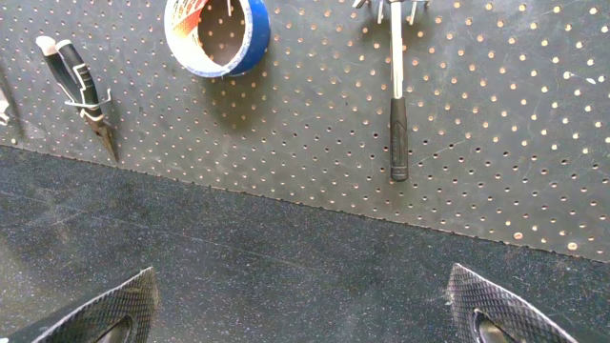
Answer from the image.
**whats the distance gripper tips -> the pliers at column 64, row 61
Give it in cm.**
41.9 centimetres

**whats the distance gripper tips -> the blue tape roll at column 195, row 55
Give it in cm.**
30.1 centimetres

